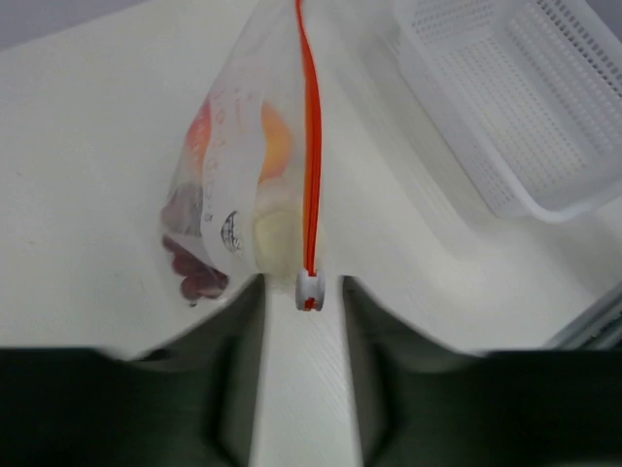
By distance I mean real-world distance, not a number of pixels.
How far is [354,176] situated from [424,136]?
12.5 cm

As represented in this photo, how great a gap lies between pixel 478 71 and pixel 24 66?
64.7 centimetres

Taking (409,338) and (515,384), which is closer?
(515,384)

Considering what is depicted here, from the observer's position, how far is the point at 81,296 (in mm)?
425

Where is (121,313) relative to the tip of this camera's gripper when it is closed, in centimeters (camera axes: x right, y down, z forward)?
(-21.3, 6.7, 27.5)

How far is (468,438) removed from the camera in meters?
0.030

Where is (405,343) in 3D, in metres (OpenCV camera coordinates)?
(0.020, 0.023, 0.081)

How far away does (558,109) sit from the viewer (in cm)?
56.9

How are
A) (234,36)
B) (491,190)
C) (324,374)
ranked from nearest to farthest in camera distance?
(324,374) < (491,190) < (234,36)

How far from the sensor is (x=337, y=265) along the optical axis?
0.469 m

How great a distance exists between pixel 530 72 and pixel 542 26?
0.062m

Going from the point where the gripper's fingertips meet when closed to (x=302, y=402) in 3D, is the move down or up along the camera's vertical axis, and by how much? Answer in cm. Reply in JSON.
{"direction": "down", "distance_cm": 16.3}

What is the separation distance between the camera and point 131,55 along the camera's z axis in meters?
0.524

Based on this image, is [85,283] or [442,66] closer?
[85,283]

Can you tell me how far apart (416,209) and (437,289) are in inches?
4.24

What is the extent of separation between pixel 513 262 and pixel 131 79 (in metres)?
0.570

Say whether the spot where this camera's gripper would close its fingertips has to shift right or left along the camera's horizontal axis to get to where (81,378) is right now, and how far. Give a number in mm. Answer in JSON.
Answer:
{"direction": "left", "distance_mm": 18}

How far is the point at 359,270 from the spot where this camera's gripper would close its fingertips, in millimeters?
327

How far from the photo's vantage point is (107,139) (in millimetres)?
484

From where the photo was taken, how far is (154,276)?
0.440m

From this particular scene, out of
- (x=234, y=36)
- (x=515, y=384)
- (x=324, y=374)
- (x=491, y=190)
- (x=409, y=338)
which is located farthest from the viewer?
(x=234, y=36)

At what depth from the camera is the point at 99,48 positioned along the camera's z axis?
0.522m

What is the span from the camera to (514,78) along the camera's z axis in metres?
0.586

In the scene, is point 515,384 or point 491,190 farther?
point 491,190

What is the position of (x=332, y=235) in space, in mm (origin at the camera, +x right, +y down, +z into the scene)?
(26, -2, 479)

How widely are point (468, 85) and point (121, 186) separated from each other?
51.4 cm

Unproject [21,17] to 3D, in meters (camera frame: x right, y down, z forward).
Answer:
(-0.375, -0.282, 0.485)
